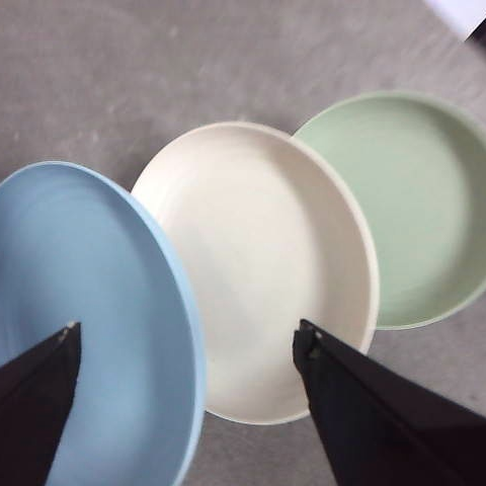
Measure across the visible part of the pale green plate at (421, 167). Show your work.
Actual size: about 18.3 cm
Edges: (377, 93), (467, 303)
Size in the image = sqrt((467 - 377)^2 + (303 - 93)^2) = 228 px
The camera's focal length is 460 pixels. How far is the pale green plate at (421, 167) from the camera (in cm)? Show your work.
Distance from the camera = focal length * actual size / size in the image = 460 * 18.3 / 228 = 36.9 cm
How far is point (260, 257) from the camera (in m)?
0.317
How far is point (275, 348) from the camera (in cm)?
30.8
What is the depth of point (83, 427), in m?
0.280
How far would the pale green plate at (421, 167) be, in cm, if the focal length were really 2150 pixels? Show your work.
Distance from the camera = focal length * actual size / size in the image = 2150 * 18.3 / 228 = 172.6 cm
